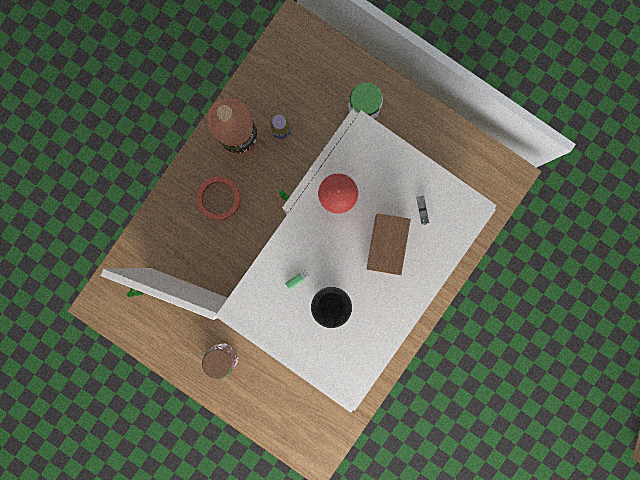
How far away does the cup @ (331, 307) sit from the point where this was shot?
The camera is 5.0 ft from the cup @ (331, 307).
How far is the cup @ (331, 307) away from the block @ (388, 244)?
They're about 0.5 ft apart.
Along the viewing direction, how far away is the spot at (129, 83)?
Roughly 9.5 ft from the viewpoint.
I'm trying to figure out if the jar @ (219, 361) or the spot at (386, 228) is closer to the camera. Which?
The spot at (386, 228) is nearer.
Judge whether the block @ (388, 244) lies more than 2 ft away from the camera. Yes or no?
Yes
